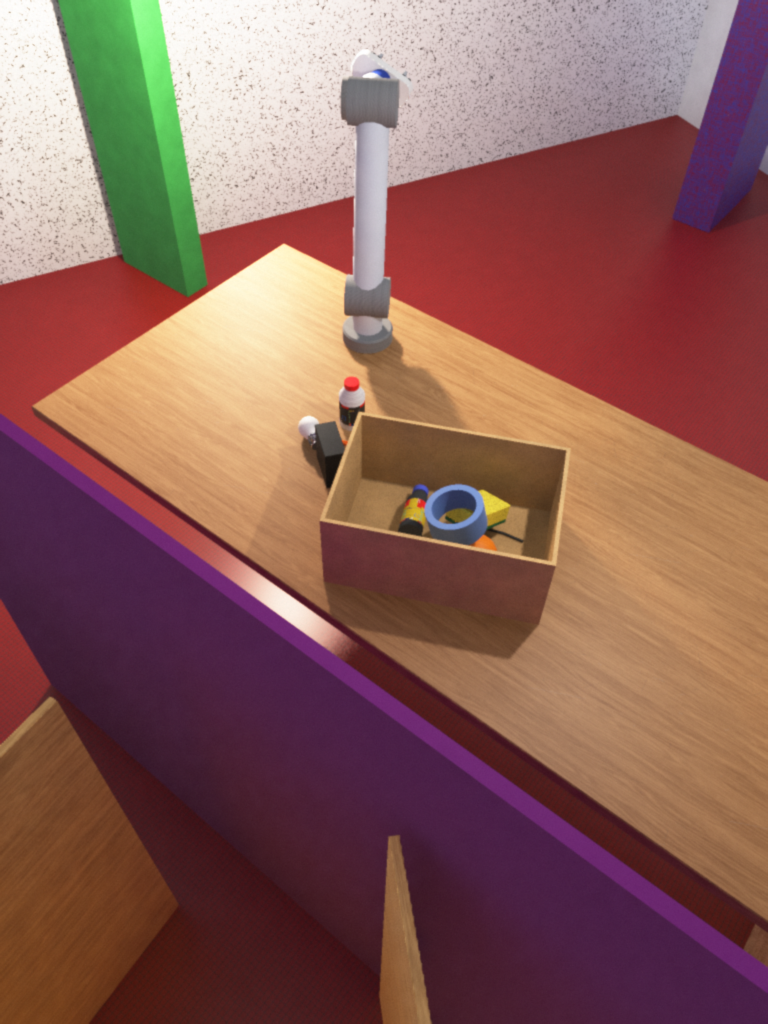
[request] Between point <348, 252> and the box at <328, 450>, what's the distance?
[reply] 2.29 m.
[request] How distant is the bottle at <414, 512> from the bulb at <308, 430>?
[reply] 0.31 m.
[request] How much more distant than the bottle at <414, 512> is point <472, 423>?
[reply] 0.23 m.
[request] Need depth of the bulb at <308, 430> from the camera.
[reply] 1.69 m.
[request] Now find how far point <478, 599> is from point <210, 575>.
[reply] 0.56 m.
